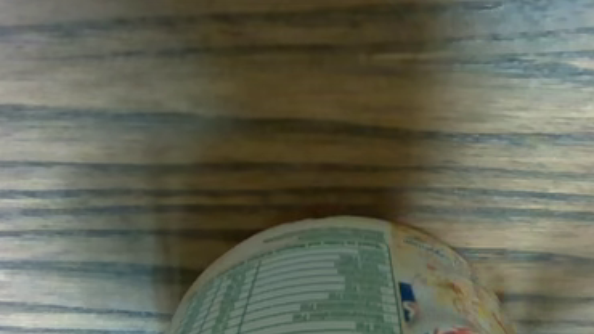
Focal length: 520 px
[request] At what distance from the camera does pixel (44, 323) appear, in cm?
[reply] roughly 10.9 cm
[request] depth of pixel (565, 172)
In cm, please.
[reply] roughly 9.0 cm
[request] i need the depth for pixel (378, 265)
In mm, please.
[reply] roughly 80 mm
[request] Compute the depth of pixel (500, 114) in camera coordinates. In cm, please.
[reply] roughly 8.7 cm
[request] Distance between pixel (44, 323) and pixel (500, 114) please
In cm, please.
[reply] roughly 9.8 cm
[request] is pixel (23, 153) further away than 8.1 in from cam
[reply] no
